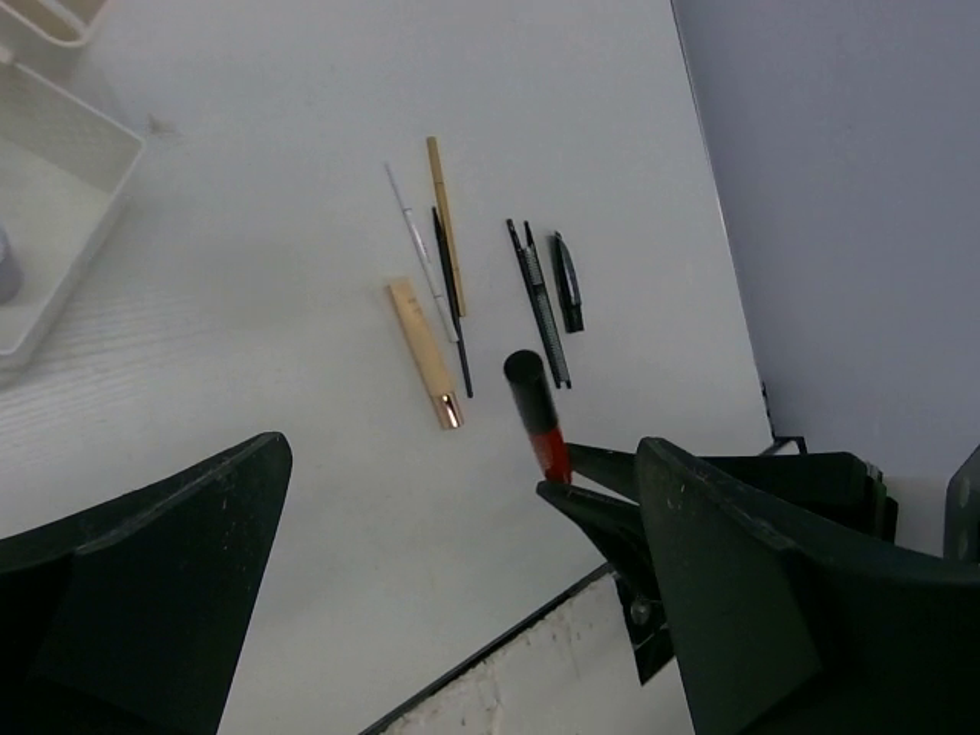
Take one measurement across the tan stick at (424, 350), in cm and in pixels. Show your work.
Physical span ≈ 12.7 cm
Opposite edges: (395, 279), (456, 426)
Span in pixels = √((456 - 395)² + (426 - 279)²) = 159 px
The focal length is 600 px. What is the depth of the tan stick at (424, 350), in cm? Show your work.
Distance from the camera = focal length · physical span / span in pixels = 600 · 12.7 / 159 = 47.9 cm
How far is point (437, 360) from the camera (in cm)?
47.4
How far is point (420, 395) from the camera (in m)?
0.478
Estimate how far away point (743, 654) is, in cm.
8.9
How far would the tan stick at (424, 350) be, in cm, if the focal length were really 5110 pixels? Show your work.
Distance from the camera = focal length · physical span / span in pixels = 5110 · 12.7 / 159 = 408.2 cm
